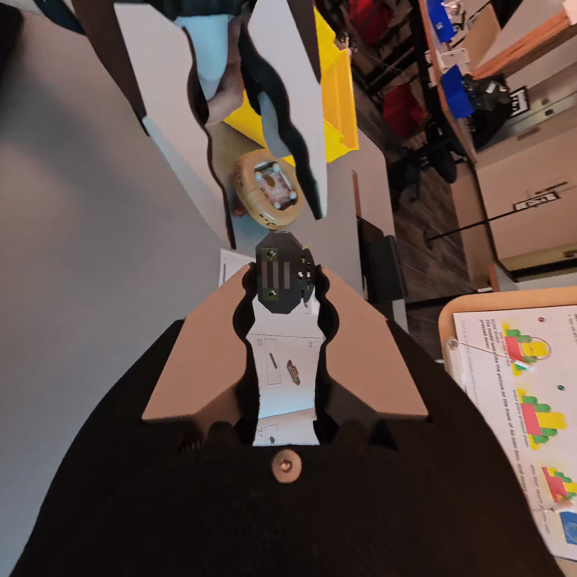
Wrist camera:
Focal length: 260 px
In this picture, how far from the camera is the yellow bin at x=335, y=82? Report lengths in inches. 17.3 inches
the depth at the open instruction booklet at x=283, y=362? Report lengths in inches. 12.8 inches
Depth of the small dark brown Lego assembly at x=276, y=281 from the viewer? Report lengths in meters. 0.145 meters
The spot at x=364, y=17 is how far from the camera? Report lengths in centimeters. 277.2 centimeters
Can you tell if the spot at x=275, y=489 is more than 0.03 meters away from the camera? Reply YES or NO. YES
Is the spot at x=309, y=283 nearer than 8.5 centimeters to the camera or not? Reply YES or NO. NO
